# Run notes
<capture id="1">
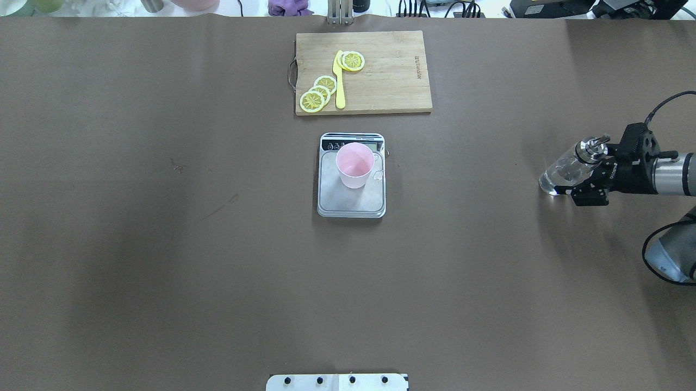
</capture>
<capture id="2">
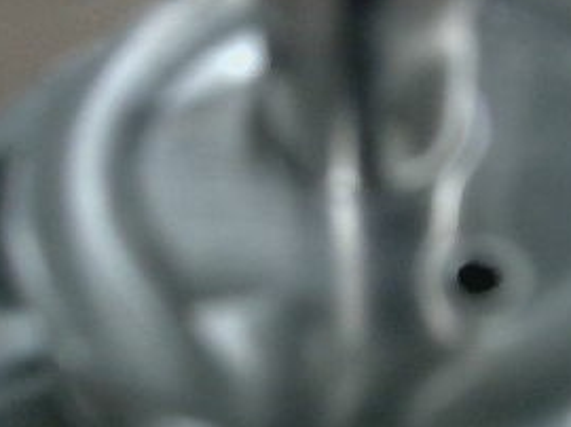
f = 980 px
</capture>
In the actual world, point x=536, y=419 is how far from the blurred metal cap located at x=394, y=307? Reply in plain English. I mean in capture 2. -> The vector from point x=536, y=419 to the blurred metal cap located at x=394, y=307 has a length of 2.4 cm.
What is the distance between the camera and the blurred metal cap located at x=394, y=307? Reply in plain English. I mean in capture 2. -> The camera is separated from the blurred metal cap located at x=394, y=307 by 13.4 cm.
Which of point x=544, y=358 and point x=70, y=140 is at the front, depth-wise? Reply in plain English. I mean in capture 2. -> When point x=544, y=358 and point x=70, y=140 are compared by distance to the camera, the closer is point x=544, y=358.
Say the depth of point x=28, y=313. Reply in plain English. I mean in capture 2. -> Point x=28, y=313 appears at a camera distance of 15.9 cm.
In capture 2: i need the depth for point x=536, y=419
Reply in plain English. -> Point x=536, y=419 sits 12.2 cm from the camera.
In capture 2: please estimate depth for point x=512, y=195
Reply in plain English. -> Point x=512, y=195 has a depth from the camera of 14.5 cm.
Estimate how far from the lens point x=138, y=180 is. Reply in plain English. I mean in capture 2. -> Point x=138, y=180 is at a depth of 15.7 cm.
